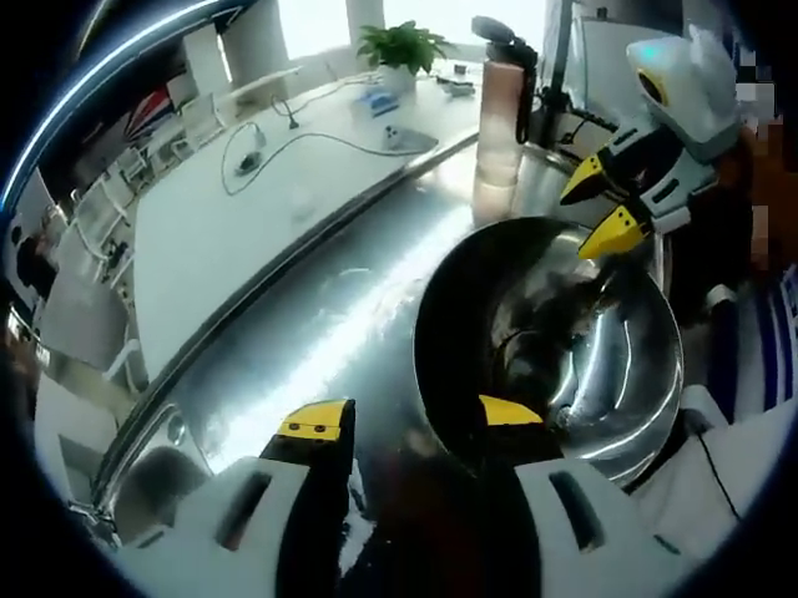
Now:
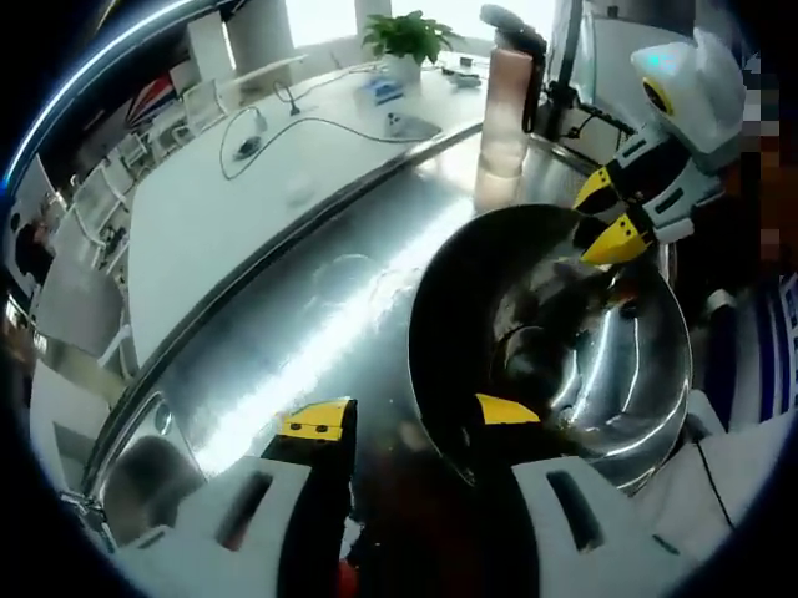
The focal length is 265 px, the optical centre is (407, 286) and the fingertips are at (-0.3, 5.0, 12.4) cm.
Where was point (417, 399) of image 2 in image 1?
[424, 404]
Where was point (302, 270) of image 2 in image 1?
[307, 284]
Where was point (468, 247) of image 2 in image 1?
[469, 257]
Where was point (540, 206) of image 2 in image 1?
[534, 219]
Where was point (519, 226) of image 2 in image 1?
[514, 238]
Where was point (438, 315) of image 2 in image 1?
[440, 325]
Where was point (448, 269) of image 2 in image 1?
[450, 279]
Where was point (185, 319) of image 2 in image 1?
[195, 332]
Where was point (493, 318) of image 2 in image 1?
[490, 326]
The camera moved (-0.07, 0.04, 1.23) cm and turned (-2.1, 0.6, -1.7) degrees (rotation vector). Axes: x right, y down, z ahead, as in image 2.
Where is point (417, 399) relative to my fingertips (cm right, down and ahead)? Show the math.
In image 1: (424, 404)
Lens distortion: small
With the camera's turn undone = (424, 404) rotated by (2.1, -0.6, 1.7) degrees = (418, 393)
Parallax in y = 393 − 399 = -6 px, too small to triangulate
Depth ≈ 10.8 cm
Right of the camera ≈ 0.5 cm
Down from the camera ≈ 5.0 cm
From the fingertips = (right, down, depth) − fingertips = (0.5, 5.0, 10.8) − (-0.3, 5.0, 12.4) = (0.8, 0.0, -1.6) cm
Would the fingertips close on that exact spot? yes
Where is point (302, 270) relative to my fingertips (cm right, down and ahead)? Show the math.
In image 1: (307, 284)
Lens distortion: small
With the camera's turn undone = (307, 284) rotated by (2.1, -0.6, 1.7) degrees = (304, 271)
Parallax in x = 304 − 302 = 2 px, too small to triangulate
Depth ≈ 25.9 cm
Right of the camera ≈ -10.9 cm
Down from the camera ≈ -1.6 cm
From the fingertips = (right, down, depth) − fingertips = (-10.9, -1.6, 25.9) − (-0.3, 5.0, 12.4) = (-10.6, -6.6, 13.5) cm
Would the fingertips close on that exact spot? no
